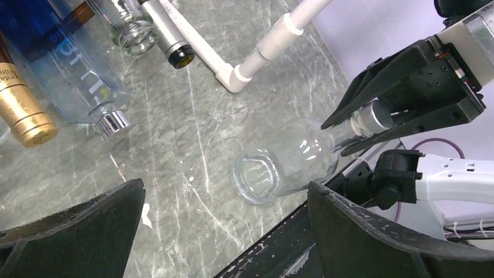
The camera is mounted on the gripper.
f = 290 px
Would the silver cap near (114, 122) have to move leftward in the picture to reach its centre? No
Plotting raw top-origin pixel (x, y) centers on a standard y-up chart, which point sits nearer the chart's bottom, the silver cap near (114, 122) or the blue bottle near (77, 77)? The blue bottle
Sorting the image centre and the silver cap near (114, 122) by x ascending, which comes first, the object or the centre? The object
